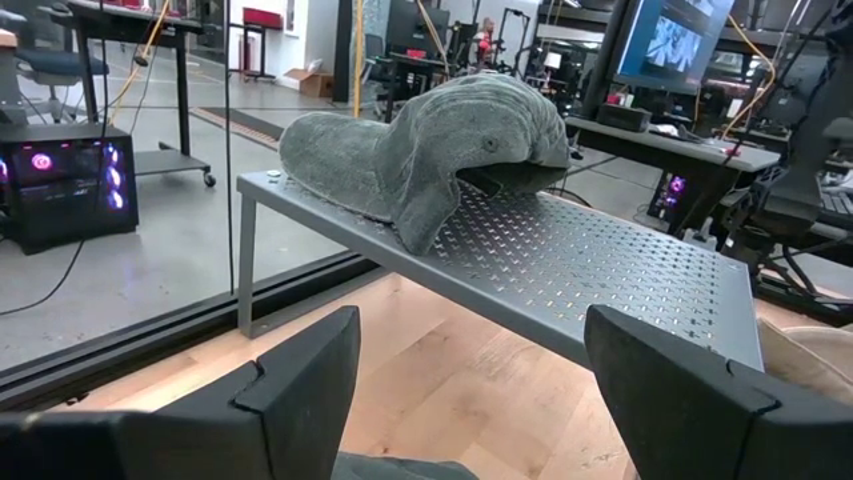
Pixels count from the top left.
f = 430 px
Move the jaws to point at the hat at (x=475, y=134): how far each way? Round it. The move is 2 cm to the right and 3 cm up.
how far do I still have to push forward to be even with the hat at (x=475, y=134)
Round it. The hat at (x=475, y=134) is 17 cm ahead.
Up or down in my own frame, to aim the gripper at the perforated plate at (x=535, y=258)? For pointing at the perforated plate at (x=535, y=258), the required vertical shift in gripper coordinates is down.
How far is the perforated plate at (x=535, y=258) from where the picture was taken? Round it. Its depth is about 27 cm.
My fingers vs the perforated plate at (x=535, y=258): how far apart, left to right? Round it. 5 cm to the right, more or less.
